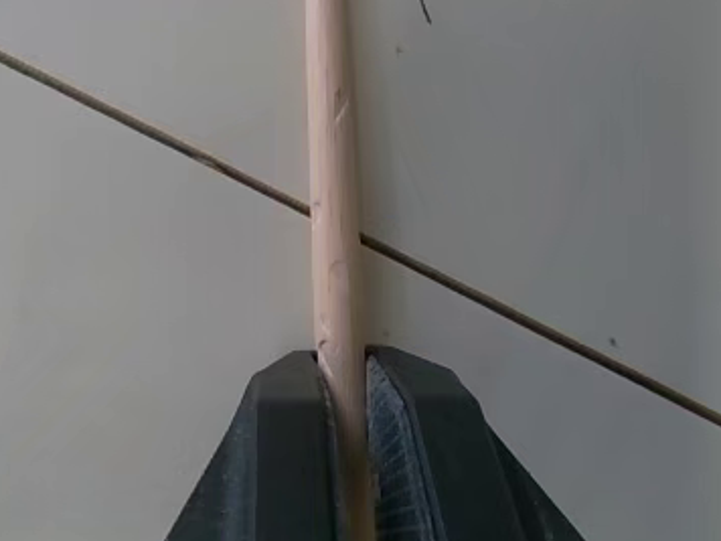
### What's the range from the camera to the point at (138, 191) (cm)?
10 centimetres

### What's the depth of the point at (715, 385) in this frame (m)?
0.12 metres

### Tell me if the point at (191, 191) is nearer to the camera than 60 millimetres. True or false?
False

